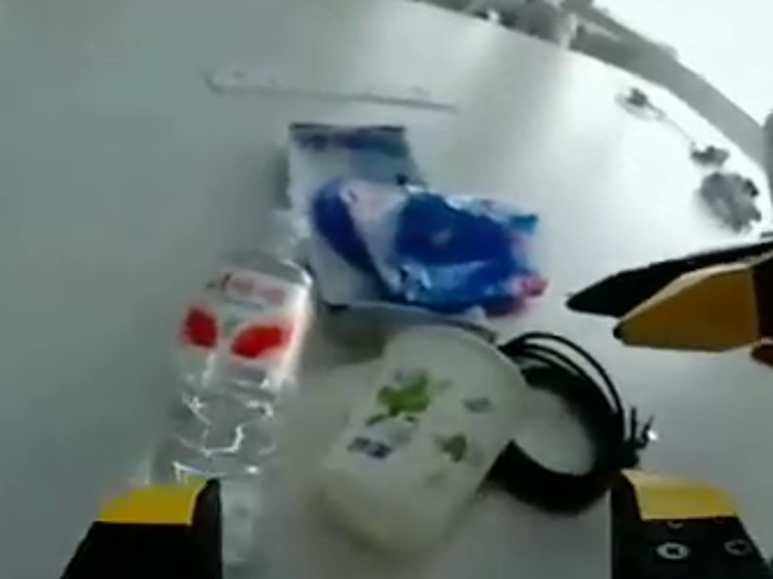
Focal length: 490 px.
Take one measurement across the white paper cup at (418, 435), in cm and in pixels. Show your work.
Actual span: about 5.6 cm
Endpoints: (358, 403), (484, 472)
Span in pixels = sqrt((484 - 358)^2 + (472 - 403)^2) = 144 px
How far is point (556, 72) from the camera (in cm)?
100.3
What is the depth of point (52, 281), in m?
0.22
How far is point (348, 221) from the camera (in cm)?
31.1
